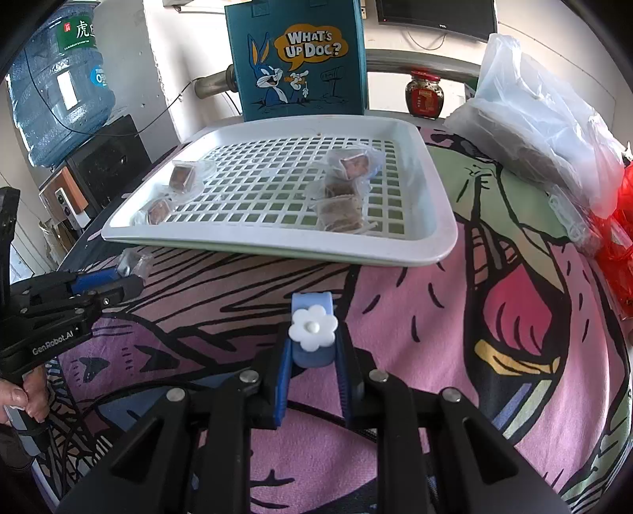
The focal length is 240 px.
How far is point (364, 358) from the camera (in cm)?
9.0
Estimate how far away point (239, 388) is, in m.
0.07
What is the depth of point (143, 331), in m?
0.14
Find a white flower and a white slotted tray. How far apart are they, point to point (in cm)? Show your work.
White flower: pixel (313, 327), depth ≈ 10.6 cm
White slotted tray: pixel (251, 207), depth ≈ 19.6 cm
Gap in the image plane ≈ 9.3 cm
Depth gap = 19.6 - 10.6 = 9.0 cm
Straight-line distance = √(gap in the image plane² + depth gap²) = √(9.3² + 9.0²) = 12.9 cm
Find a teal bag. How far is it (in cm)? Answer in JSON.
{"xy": [300, 59], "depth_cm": 33.4}
